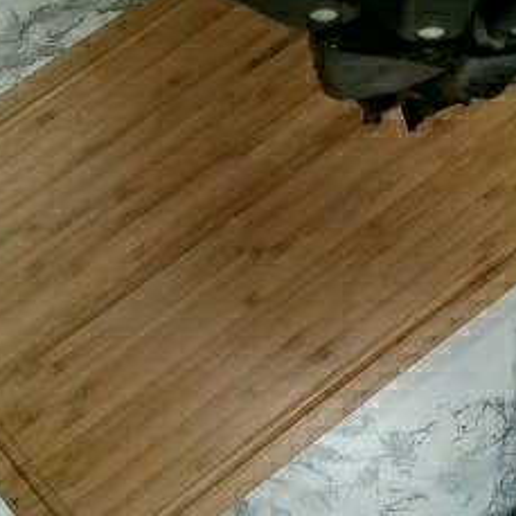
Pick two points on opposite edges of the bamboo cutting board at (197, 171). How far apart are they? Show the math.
True size ≈ 29.2 cm
Edges: (100, 29), (357, 403)
Size in pixels = √((357 − 100)² + (403 − 29)²) = 454 px
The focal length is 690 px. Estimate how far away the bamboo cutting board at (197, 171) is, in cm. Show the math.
Distance = focal length × true size ÷ size in pixels = 690 × 29.2 ÷ 454 = 44.4 cm
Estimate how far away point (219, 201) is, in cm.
43.4
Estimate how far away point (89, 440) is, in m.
0.408
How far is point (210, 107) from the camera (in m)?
0.448
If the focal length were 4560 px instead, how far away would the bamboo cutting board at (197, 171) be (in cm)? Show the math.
Distance = focal length × true size ÷ size in pixels = 4560 × 29.2 ÷ 454 = 293.3 cm
